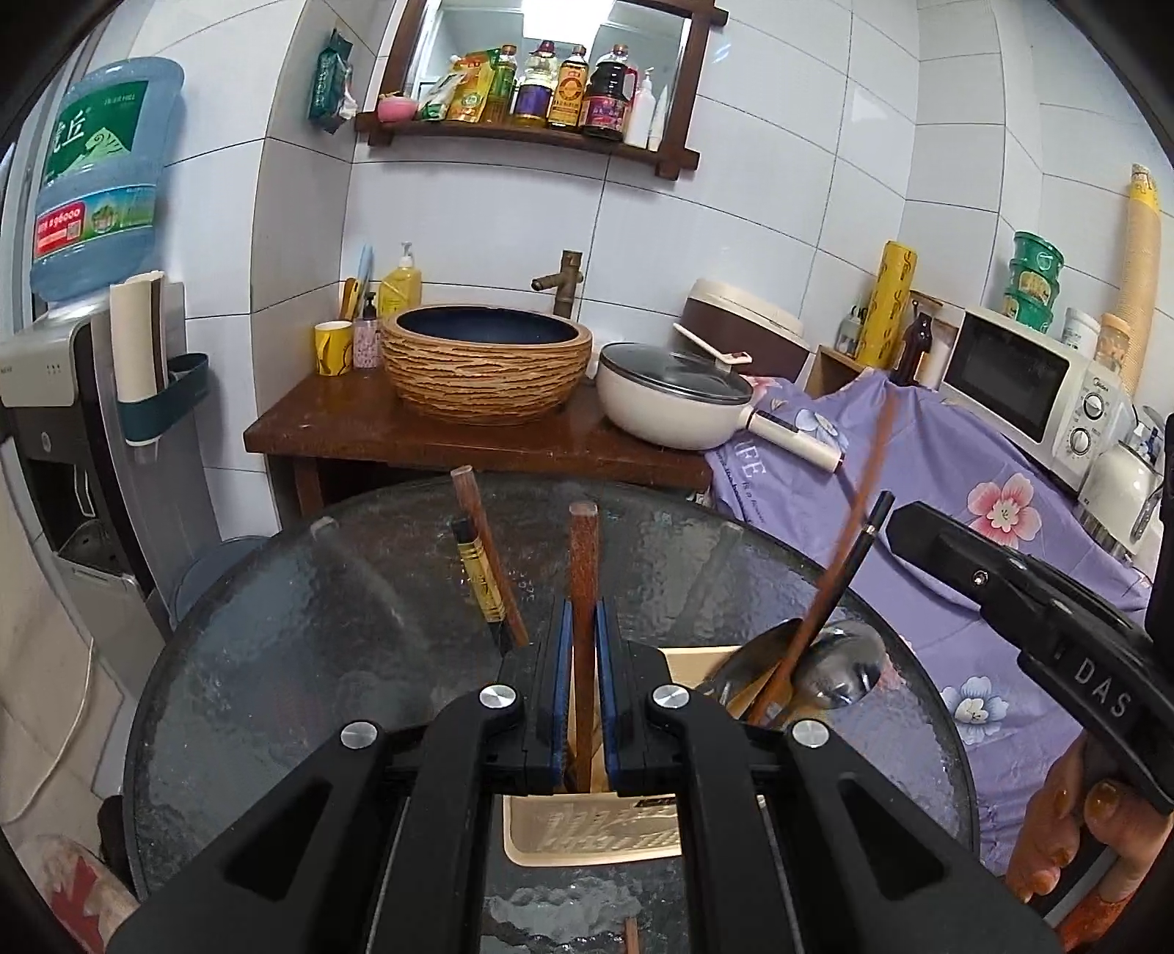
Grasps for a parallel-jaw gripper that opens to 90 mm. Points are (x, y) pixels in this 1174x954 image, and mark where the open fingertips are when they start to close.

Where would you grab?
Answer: [[445, 590], [510, 541]]

